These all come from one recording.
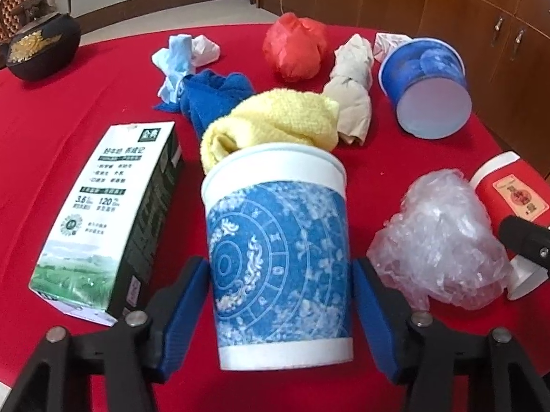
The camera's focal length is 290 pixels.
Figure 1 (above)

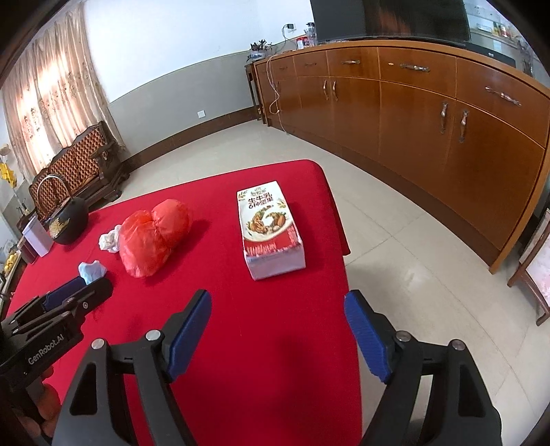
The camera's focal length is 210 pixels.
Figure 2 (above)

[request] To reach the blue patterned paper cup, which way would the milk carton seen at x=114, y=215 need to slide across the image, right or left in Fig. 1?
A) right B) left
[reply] A) right
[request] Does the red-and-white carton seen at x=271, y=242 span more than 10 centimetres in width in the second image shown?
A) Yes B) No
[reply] B) No
